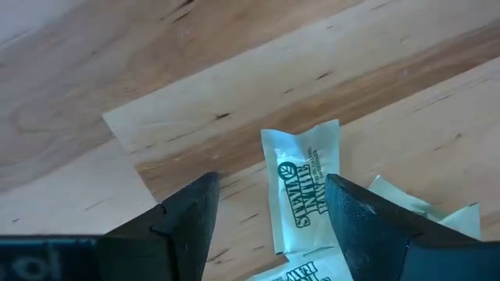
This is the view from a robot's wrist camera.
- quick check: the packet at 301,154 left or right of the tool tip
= right
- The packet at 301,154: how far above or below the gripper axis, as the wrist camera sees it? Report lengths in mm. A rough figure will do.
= 15 up
